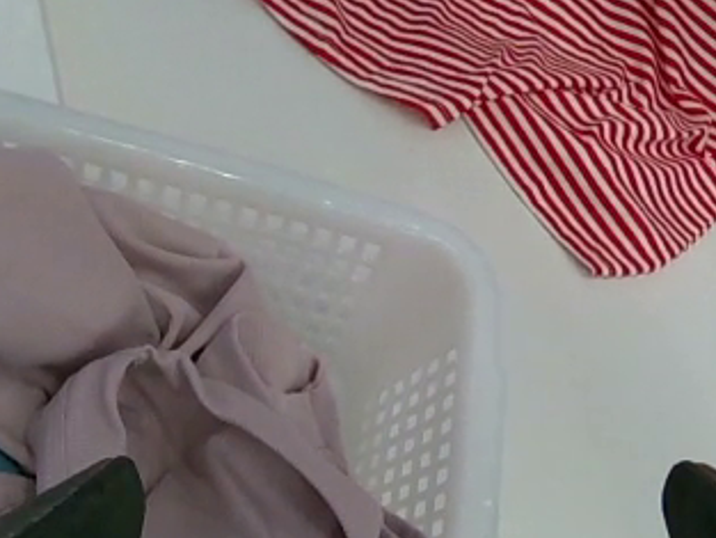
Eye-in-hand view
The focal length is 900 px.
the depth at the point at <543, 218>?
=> 52.6cm
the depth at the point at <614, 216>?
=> 52.9cm
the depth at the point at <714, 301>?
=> 53.0cm
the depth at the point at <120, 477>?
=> 13.4cm
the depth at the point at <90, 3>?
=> 52.0cm
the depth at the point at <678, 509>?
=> 13.6cm
